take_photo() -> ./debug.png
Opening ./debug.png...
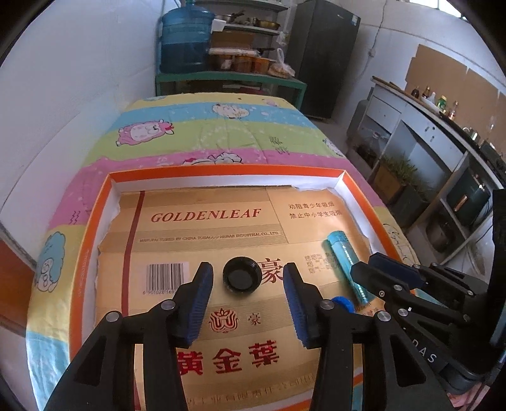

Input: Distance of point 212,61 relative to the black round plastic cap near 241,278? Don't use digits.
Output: One hundred nine centimetres.
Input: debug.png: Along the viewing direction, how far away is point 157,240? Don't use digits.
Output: Sixteen centimetres.
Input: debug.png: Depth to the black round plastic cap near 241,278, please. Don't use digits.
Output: Fifteen centimetres.
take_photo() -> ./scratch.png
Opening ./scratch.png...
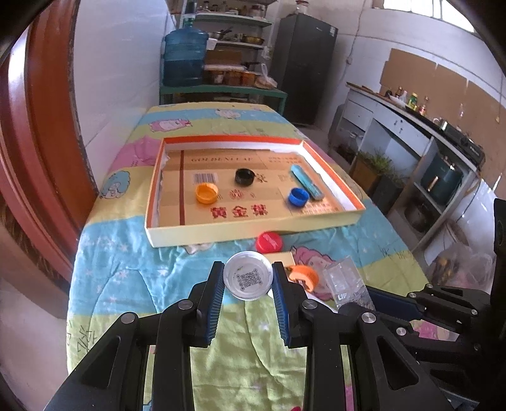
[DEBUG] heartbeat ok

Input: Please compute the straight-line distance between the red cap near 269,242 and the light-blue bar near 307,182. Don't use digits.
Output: Fifteen centimetres.
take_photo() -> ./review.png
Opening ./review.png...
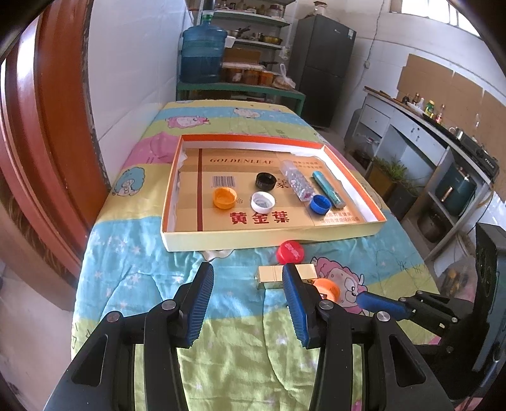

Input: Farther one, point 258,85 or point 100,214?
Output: Point 258,85.
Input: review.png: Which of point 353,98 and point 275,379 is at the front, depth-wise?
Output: Point 275,379.
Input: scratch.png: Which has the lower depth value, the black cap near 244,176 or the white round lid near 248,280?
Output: The white round lid.
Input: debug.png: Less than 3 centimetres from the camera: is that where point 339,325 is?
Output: No.
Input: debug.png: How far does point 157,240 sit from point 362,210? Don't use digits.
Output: Twenty-three centimetres.
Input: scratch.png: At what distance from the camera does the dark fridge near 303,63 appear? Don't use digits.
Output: One hundred sixty-five centimetres.
